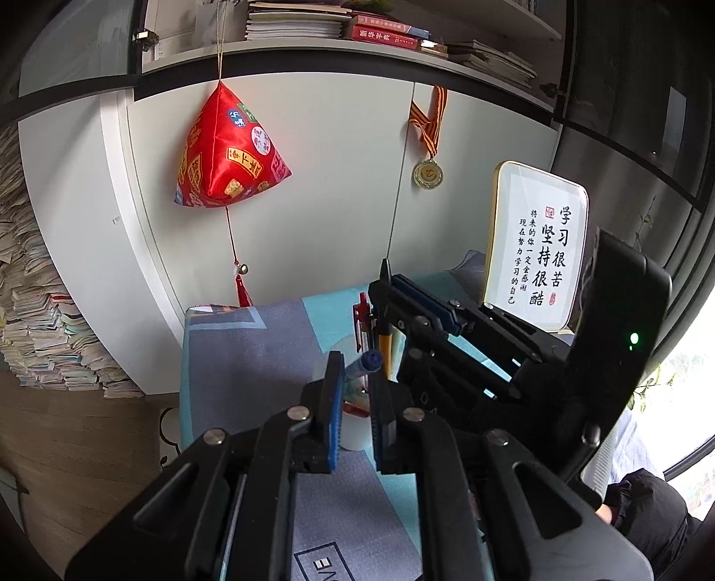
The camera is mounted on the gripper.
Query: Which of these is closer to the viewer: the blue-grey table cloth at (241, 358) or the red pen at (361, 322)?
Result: red pen
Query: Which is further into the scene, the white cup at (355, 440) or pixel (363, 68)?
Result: pixel (363, 68)
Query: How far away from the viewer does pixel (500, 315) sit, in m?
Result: 0.162
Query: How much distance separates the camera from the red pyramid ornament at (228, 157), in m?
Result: 0.280
